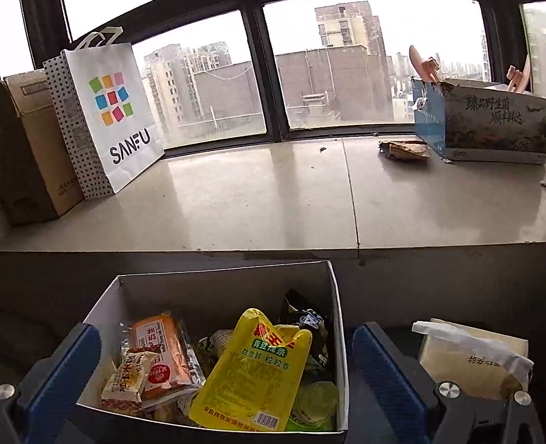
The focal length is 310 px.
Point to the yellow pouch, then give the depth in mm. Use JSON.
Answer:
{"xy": [254, 382], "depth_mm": 244}

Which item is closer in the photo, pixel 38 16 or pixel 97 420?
pixel 97 420

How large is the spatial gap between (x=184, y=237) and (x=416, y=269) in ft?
1.056

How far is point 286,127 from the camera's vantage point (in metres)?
0.860

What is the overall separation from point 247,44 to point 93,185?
0.574m

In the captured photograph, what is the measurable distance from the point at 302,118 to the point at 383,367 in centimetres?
84.5

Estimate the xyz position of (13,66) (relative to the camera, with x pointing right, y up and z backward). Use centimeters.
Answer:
(-84.1, 56.0, -64.5)

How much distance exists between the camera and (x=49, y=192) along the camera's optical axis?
591mm

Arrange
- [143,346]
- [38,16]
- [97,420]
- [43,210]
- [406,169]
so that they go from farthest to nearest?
[38,16]
[43,210]
[406,169]
[143,346]
[97,420]

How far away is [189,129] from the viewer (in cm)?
92.7

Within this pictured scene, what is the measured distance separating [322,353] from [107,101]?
2.536ft

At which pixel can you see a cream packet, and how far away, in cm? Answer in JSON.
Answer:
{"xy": [472, 357], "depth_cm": 22.7}

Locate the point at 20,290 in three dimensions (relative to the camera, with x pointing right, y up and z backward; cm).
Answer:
(-63.9, -17.0, -56.8)

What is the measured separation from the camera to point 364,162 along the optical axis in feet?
1.977

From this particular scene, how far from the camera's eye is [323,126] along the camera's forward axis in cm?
85.8

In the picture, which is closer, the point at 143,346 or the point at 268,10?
the point at 143,346

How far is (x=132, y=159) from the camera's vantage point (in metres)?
0.772

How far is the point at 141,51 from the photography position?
0.797 m

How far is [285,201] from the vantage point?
485 mm
